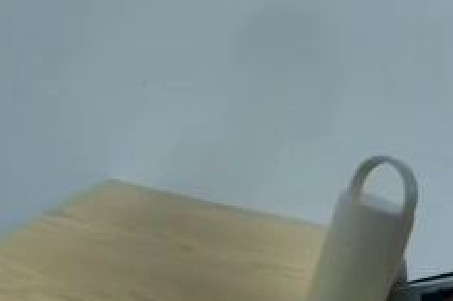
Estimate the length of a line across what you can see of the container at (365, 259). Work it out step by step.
Real span: about 5.9 cm
Edges: (327, 231), (403, 264)
Apparent span = sqrt((403 - 327)^2 + (264 - 231)^2) = 83 px
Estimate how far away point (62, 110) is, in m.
0.623
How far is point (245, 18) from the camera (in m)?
0.612
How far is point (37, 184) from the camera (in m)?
0.651
